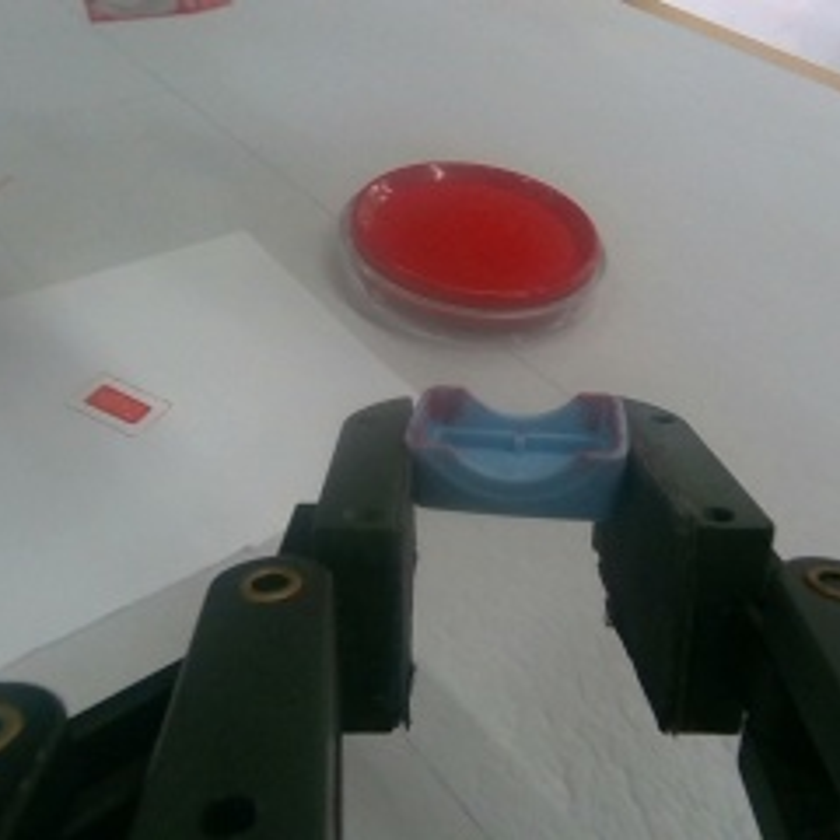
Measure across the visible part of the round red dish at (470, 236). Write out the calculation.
Real size ≈ 7.4 cm
Edges: (348, 211), (597, 266)
Apparent size = sqrt((597 - 348)^2 + (266 - 211)^2) = 255 px
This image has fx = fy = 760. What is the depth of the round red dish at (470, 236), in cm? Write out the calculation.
Depth = focal length * real size / apparent size = 760 * 7.4 / 255 = 22.1 cm
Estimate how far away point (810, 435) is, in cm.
20.1
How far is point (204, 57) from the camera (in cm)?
32.7
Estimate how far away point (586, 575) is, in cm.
16.2
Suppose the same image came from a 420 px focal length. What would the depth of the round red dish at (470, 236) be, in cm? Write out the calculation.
Depth = focal length * real size / apparent size = 420 * 7.4 / 255 = 12.2 cm
